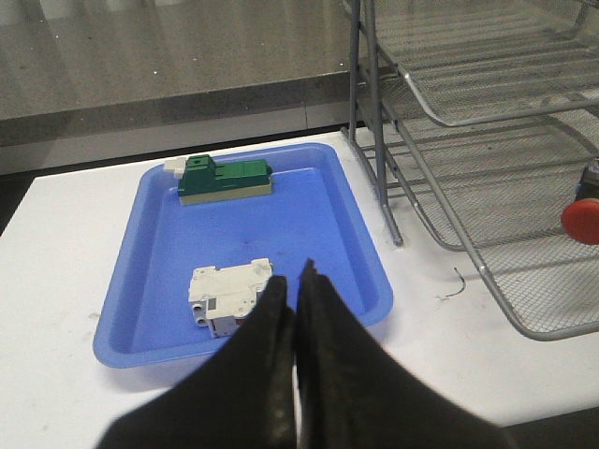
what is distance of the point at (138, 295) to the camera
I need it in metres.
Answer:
Around 0.459 m.
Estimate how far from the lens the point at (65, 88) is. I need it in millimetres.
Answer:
Around 721 mm.
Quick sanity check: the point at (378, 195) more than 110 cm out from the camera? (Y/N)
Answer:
N.
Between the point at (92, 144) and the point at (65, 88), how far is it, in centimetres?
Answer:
Around 11.4 cm.
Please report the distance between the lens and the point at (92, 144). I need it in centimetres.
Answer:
Around 68.6 cm.
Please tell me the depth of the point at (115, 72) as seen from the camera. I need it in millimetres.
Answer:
Around 764 mm.
